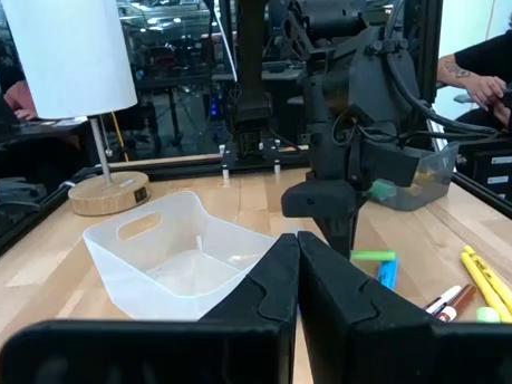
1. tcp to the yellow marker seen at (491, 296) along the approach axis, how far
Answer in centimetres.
18.9 cm.
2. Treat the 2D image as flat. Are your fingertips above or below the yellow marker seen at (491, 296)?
Above.
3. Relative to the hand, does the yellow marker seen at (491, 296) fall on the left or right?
Right.
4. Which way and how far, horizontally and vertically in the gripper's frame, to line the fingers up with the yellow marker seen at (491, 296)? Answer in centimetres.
20.4 cm to the right; 15.8 cm down.
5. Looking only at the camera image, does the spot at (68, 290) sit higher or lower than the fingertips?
Lower.
